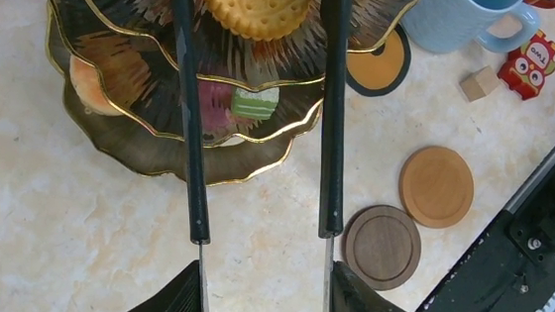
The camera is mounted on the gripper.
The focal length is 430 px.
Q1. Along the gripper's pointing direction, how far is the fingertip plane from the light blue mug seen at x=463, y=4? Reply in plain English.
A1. I'd say 323 mm.

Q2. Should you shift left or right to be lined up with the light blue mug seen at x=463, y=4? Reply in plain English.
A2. right

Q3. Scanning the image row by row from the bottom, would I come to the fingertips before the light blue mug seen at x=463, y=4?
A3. Yes.

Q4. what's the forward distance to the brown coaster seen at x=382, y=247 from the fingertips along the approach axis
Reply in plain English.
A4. I'd say 186 mm.

